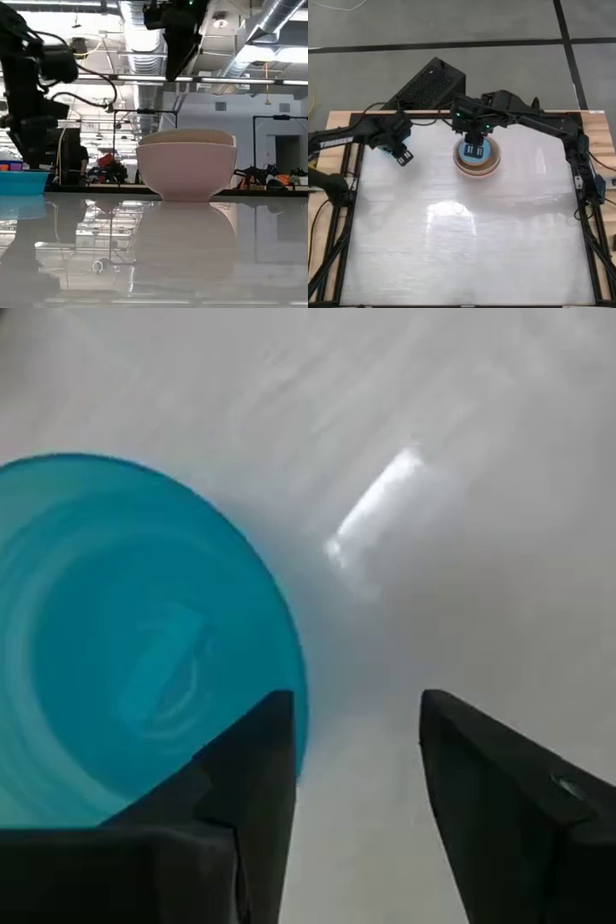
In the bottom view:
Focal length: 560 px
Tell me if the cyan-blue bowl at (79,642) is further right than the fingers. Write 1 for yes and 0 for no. 0
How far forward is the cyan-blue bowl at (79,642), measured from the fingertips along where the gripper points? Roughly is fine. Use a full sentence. The remaining forward travel before the fingers are even with the cyan-blue bowl at (79,642) is 7 centimetres.
